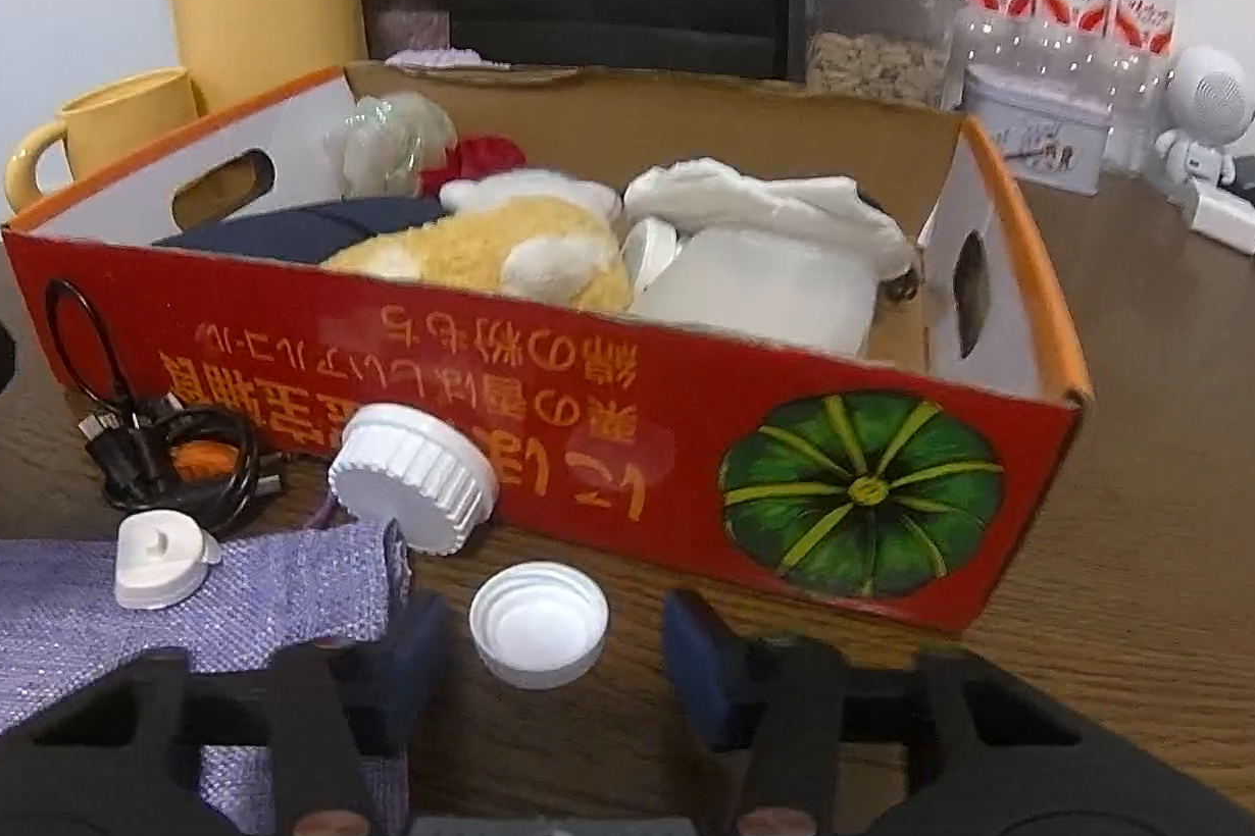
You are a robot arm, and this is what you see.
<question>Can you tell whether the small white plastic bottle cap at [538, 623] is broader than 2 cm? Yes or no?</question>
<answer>Yes</answer>
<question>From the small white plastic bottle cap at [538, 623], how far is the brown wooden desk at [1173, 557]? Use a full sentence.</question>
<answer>The Euclidean distance from the small white plastic bottle cap at [538, 623] to the brown wooden desk at [1173, 557] measures 19.2 cm.</answer>
